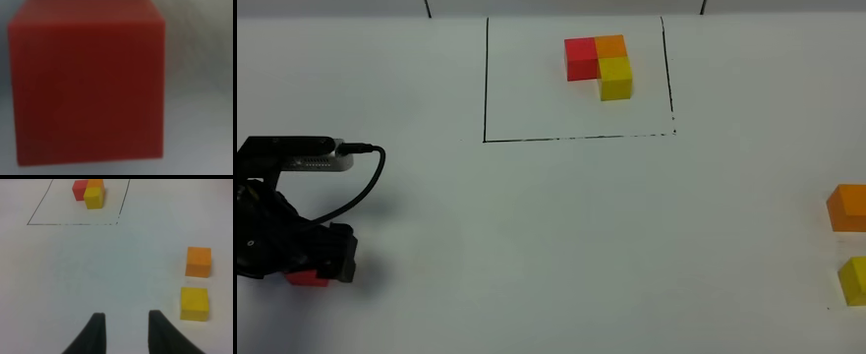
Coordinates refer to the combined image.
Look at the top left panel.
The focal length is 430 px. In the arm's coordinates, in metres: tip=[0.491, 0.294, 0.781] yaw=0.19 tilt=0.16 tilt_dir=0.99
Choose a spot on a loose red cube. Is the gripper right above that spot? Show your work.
Loose red cube: at (86, 78)
Going straight down, the gripper lands at: (135, 135)
Error right in the picture ≈ -0.013 m
Error up in the picture ≈ 0.020 m
Picture right, in the arm's axes = (cos(yaw), sin(yaw)) = (cos(0.19), sin(0.19)) = (0.982, 0.189)
Picture up, in the arm's axes = (-sin(yaw), cos(yaw)) = (-0.189, 0.982)
Move = error right × picture right + error up × picture up = -0.013 × (0.982, 0.189) + 0.020 × (-0.189, 0.982) = (-0.017, 0.017) m
Goal = tip + move = (0.491, 0.294) + (-0.017, 0.017) = (0.474, 0.311) m
Distance to move = √((-0.017)² + 0.017²) = 0.024 m
Lined up (within 0.02 m)? 0.024 ≥ 0.02, so no
